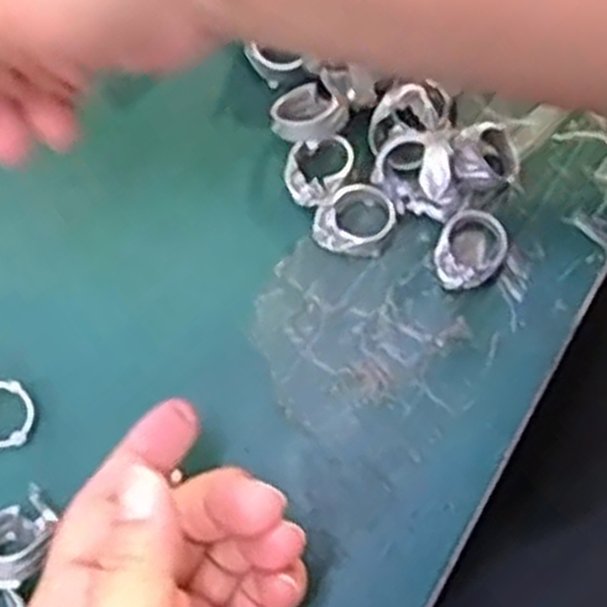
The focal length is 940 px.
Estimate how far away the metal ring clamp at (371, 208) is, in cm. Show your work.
Edges: (313, 220), (397, 220)
True span ≈ 3.1 cm
Apparent span = 397 − 313 = 84 px
Depth = focal length × true span / apparent span = 940 × 3.1 / 84 = 34.7 cm
